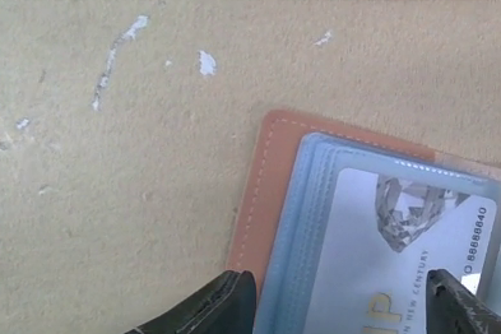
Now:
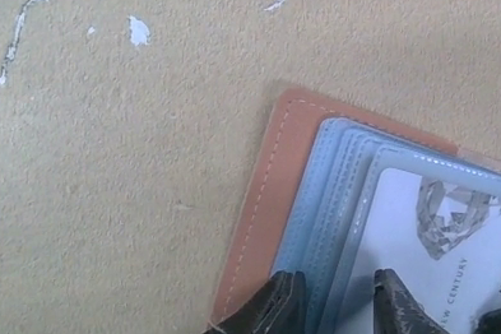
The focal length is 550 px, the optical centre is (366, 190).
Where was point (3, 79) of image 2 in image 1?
[96, 103]
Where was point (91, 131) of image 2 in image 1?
[165, 148]
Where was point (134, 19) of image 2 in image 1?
[203, 53]
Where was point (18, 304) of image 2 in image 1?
[100, 292]
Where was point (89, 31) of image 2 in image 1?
[166, 63]
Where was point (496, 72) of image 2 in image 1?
out of view
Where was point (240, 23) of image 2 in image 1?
[292, 56]
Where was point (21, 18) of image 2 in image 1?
[112, 53]
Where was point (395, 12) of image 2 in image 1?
[428, 45]
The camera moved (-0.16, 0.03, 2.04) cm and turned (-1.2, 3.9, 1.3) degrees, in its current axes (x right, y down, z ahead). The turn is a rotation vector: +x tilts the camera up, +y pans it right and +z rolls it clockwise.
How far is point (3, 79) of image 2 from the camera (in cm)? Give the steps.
Match in image 1: (96, 103)
Lens distortion: too large to triangulate
Depth ≈ 13.0 cm
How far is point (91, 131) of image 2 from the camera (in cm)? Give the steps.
Match in image 1: (165, 148)
Lens distortion: small
Without the rotation = (165, 148) rotated by (1.2, -3.9, -1.3) degrees = (120, 140)
Shift in x = 120 - 91 = 29 px
Pixels from centre = 120 - 366 = -246 px
Depth = (focal length · move right - pixels from centre · move ahead) / shift = (550 · (-0.16) - (-246) · 2.04) / 29 = (-88 - (-501.84)) / 29 = 413.84 / 29 = 14.3 cm
